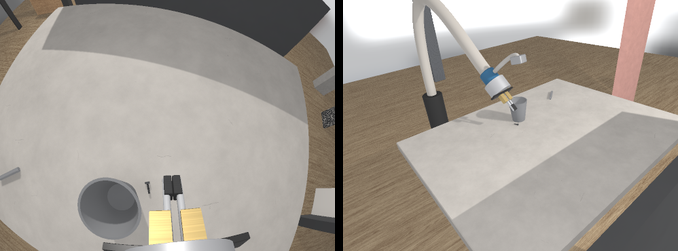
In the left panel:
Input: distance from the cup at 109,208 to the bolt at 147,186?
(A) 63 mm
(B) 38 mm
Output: A
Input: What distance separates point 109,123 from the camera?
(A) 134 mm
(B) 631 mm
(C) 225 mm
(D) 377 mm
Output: C
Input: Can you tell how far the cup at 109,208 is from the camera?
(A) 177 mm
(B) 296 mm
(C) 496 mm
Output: A
